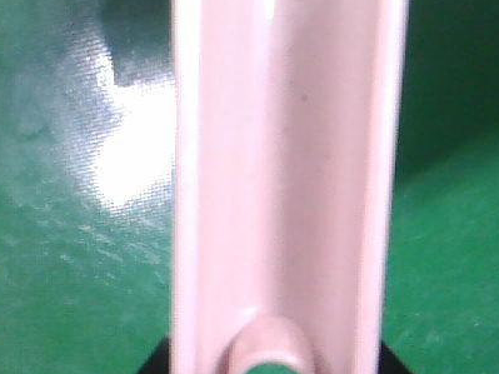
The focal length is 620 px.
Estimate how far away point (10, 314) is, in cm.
20.2
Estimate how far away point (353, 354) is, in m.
0.097
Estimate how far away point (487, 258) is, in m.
0.183
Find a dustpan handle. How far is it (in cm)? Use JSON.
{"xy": [288, 29], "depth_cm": 10.7}
